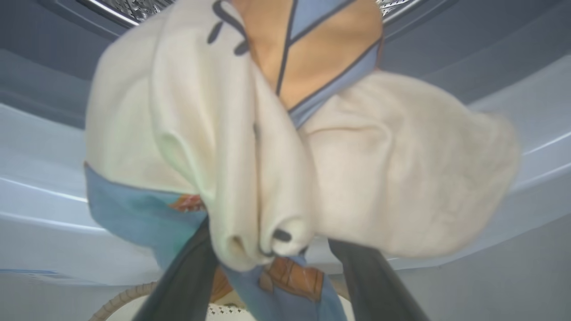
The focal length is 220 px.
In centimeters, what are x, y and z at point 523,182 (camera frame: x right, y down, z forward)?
(15.7, 1.7, 13.5)

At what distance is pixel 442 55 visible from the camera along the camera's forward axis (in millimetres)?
111

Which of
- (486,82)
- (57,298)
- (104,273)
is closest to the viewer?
(486,82)

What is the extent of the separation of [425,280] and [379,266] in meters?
0.39

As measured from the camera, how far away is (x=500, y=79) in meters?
0.09

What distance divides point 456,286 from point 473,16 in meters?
0.41

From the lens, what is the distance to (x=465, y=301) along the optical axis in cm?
33.2

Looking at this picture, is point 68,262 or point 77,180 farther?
point 68,262

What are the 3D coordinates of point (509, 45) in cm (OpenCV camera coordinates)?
(9.6, -4.7, 8.7)

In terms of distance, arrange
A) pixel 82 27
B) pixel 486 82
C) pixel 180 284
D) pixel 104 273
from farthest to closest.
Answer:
pixel 104 273
pixel 82 27
pixel 486 82
pixel 180 284

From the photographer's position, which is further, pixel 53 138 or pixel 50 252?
pixel 50 252

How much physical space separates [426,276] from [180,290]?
0.42 m

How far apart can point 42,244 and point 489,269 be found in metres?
0.60

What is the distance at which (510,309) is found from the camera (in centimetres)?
32.3

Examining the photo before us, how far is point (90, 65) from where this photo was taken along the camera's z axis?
0.11 m

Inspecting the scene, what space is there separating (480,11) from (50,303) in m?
0.59

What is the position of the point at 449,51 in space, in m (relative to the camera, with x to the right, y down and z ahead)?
(0.085, -0.054, 0.109)

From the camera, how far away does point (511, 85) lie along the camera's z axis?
3.90 inches

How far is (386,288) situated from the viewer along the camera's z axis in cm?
6.0

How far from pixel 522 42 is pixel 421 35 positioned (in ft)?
0.17

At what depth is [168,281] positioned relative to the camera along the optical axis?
60 millimetres

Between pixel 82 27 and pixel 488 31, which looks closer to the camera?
pixel 488 31

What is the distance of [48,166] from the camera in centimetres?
12.7
